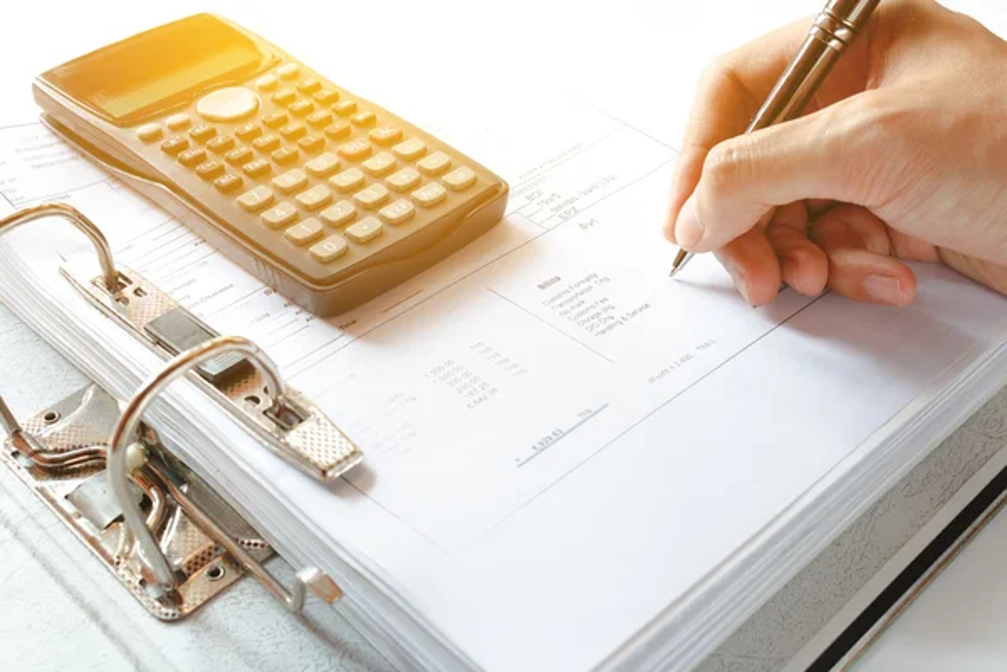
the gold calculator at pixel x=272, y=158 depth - 53.7 centimeters.
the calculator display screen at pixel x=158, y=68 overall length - 7.7 centimeters.
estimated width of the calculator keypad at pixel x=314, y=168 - 6.2 centimeters.
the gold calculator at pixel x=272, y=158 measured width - 7.2 centimeters.
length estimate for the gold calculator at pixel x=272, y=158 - 15.8 centimeters.
